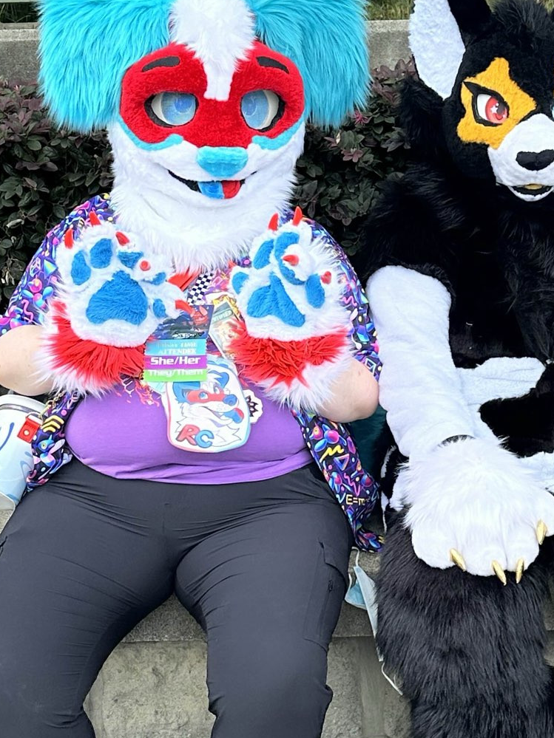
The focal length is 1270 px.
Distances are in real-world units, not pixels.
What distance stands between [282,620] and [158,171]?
90cm

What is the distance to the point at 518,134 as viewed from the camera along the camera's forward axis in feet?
8.36

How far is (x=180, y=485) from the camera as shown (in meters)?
2.50

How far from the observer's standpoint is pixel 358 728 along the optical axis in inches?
109

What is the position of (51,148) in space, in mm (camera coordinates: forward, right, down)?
(3281, -563, -552)

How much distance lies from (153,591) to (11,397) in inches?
19.6

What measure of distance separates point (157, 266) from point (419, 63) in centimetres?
74

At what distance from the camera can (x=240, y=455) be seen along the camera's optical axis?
2.51 meters

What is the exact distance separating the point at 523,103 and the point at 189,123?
0.68m

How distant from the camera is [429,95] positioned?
2.77m

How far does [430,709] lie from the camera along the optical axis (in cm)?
236

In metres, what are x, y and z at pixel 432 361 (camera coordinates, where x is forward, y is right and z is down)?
(2.56, 0.31, -0.01)

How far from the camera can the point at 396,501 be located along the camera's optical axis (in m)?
2.51

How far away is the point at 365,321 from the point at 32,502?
76 centimetres

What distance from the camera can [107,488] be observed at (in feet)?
8.30

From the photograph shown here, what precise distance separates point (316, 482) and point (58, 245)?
70cm

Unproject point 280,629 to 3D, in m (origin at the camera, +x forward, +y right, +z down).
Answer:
(2.29, 0.01, 0.47)

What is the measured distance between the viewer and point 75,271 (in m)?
2.50
